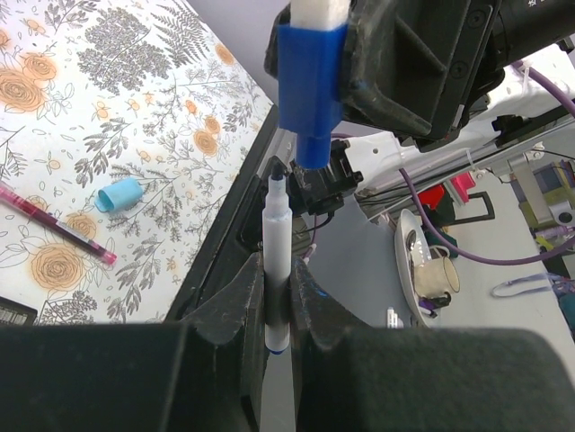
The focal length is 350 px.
- For a person facing the camera, which one is on their left, the light blue cap at 117,197 or the thin white pen at 276,216?
- the thin white pen
- A curtain drawn sideways across the camera's view hides the light blue cap at 117,197 sooner than the thin white pen at 276,216. Was it drawn from the right or left?
- left
- Suppose a lens blur is added that grows stronger with distance from the camera. Which of the thin white pen at 276,216 or the thin magenta pen at 92,247 would be less blurred?
- the thin white pen
- Suppose a lens blur is added that grows stronger with distance from the camera. Which of the thin magenta pen at 92,247 or the thin white pen at 276,216 would be less blurred?
- the thin white pen
